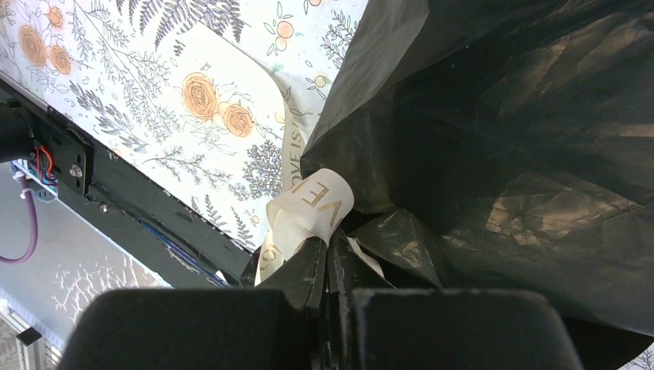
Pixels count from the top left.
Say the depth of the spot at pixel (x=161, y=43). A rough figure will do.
0.27 m.
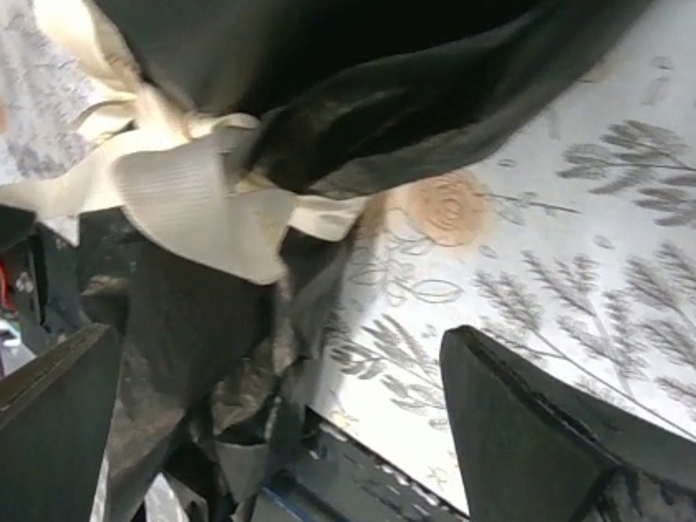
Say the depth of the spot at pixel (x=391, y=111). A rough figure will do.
0.18 m.
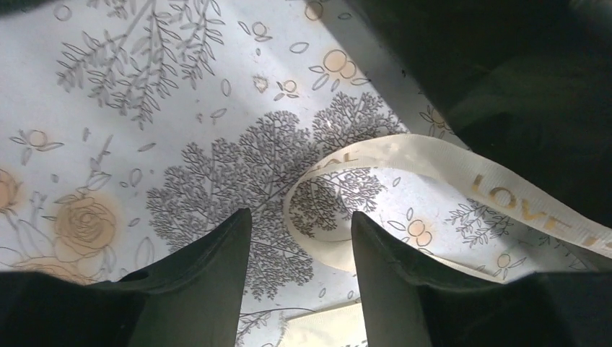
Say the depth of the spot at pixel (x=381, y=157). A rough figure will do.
0.15 m.
